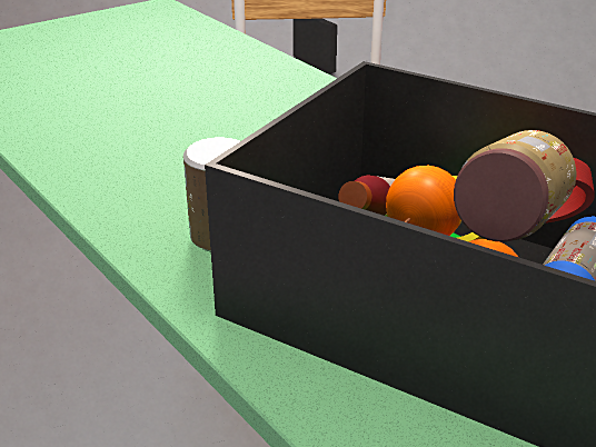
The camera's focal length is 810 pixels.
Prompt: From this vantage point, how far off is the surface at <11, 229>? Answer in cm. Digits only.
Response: 261.3

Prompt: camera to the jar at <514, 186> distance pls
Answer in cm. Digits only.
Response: 62.2

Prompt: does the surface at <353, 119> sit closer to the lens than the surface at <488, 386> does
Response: nope

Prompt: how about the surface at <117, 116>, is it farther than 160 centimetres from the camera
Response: nope

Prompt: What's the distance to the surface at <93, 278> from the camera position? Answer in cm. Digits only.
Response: 238.7

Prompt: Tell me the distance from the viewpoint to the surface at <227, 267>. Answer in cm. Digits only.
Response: 76.9

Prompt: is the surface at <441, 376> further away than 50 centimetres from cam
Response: yep

